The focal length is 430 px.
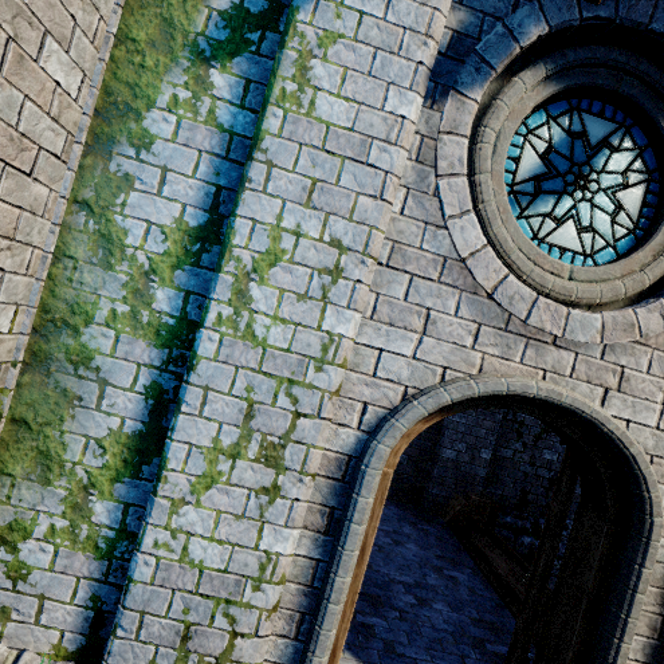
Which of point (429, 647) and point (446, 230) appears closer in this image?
point (446, 230)

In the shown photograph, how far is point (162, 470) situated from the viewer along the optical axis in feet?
9.06

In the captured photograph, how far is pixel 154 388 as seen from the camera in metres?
2.96

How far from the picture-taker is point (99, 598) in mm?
2937

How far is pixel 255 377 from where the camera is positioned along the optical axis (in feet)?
9.14

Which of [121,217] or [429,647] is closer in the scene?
[121,217]

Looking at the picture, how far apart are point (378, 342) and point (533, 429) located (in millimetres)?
7258

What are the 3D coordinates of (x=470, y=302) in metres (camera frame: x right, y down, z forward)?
(0.97, -0.20, 2.97)

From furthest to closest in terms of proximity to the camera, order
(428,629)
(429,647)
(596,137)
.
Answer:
1. (428,629)
2. (429,647)
3. (596,137)

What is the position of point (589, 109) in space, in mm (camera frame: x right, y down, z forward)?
(1990, -1711, 3279)

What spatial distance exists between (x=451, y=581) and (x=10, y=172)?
6.53 meters

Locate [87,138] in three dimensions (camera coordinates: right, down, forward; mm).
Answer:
(-1609, -1276, 2944)

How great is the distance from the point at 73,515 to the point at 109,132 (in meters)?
2.58

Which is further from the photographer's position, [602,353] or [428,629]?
[428,629]

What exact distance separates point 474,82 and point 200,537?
11.6 feet

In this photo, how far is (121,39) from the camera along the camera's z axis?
296 cm

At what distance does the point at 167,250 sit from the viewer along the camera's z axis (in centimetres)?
297

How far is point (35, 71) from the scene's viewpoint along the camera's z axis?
243 cm

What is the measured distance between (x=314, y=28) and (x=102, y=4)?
133 centimetres

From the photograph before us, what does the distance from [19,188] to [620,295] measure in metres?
4.02

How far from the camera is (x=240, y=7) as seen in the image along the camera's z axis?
9.83 ft

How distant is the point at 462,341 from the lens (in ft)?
9.74

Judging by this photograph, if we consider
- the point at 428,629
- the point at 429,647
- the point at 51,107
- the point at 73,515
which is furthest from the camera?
the point at 428,629
